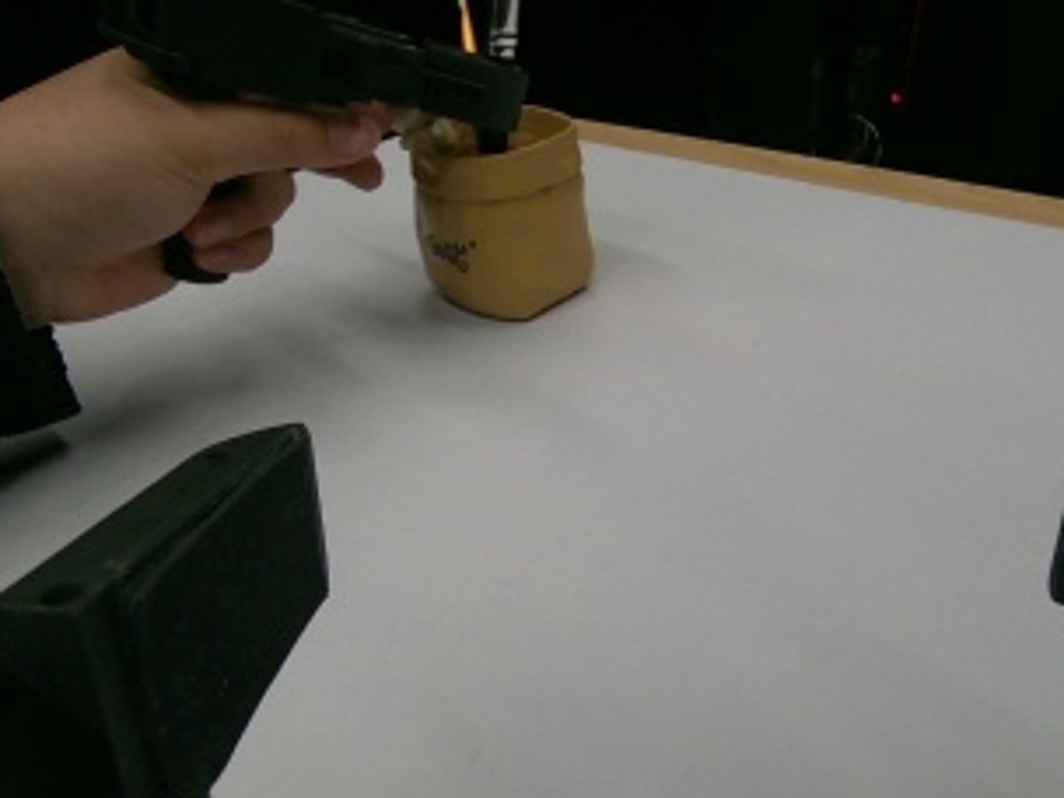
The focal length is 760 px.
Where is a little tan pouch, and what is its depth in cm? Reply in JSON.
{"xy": [502, 218], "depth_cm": 32.0}
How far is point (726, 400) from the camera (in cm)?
28.4
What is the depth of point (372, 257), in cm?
42.3
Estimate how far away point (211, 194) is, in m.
0.276
